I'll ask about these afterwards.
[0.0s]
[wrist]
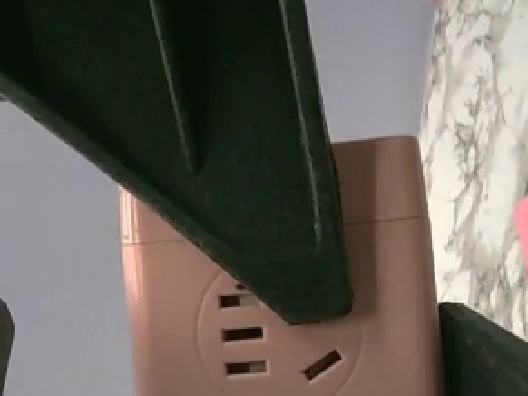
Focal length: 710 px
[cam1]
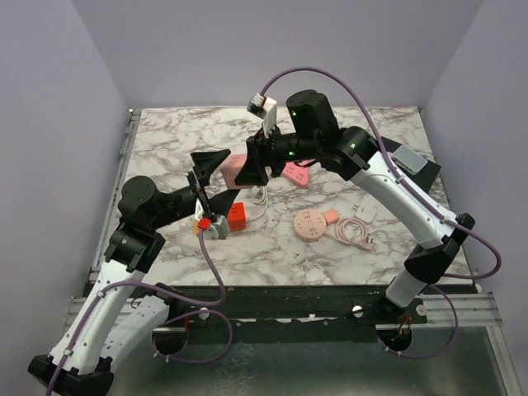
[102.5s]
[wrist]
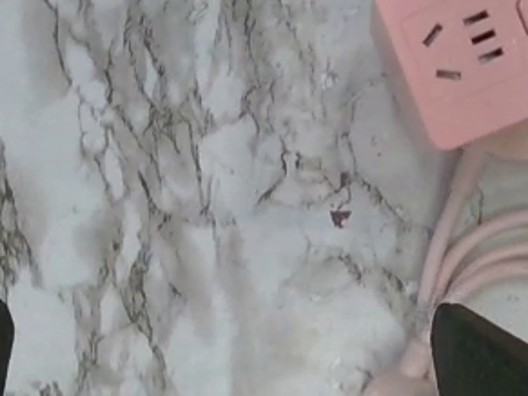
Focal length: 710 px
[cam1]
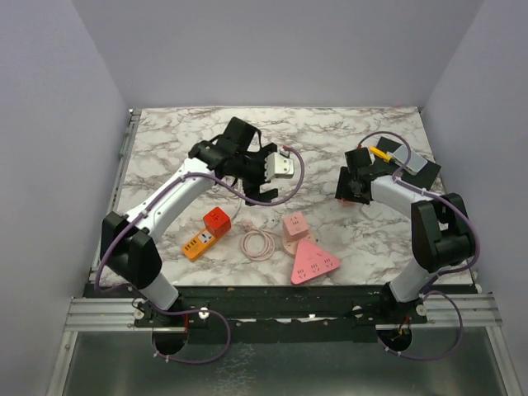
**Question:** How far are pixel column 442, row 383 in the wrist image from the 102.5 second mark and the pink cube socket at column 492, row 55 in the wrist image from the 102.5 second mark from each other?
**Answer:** My estimate is 125 mm.

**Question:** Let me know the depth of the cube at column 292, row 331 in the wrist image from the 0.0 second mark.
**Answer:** The depth is 131 mm.

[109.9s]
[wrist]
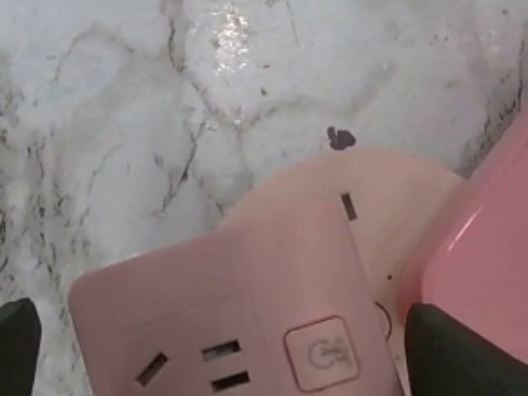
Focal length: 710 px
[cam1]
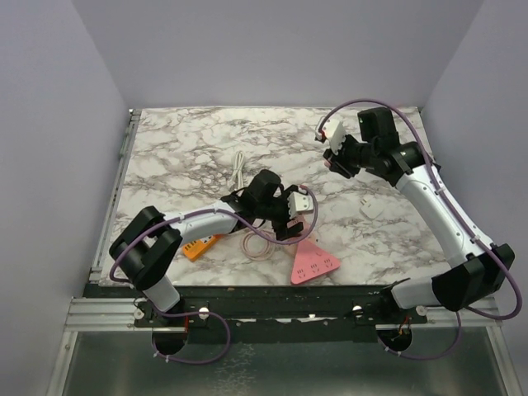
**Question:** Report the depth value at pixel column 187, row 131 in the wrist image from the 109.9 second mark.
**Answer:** 240 mm, roughly.

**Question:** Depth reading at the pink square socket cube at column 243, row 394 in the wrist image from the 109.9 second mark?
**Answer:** About 137 mm.

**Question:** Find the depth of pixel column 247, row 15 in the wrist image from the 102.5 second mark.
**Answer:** Looks like 330 mm.

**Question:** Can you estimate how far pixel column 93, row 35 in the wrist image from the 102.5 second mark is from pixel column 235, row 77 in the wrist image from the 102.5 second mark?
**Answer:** I'd say 72 mm.

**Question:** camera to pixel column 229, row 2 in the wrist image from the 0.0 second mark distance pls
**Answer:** Approximately 127 mm.

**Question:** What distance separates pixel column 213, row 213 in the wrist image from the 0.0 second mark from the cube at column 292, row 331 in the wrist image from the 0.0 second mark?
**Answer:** Around 26 mm.

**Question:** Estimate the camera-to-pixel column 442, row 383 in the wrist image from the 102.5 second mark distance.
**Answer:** That's 143 mm.

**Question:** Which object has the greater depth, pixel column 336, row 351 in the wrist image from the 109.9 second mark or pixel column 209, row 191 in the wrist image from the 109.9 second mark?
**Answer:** Pixel column 209, row 191 in the wrist image from the 109.9 second mark is more distant.

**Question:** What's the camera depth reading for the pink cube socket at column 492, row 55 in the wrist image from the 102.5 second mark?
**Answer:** About 229 mm from the camera.

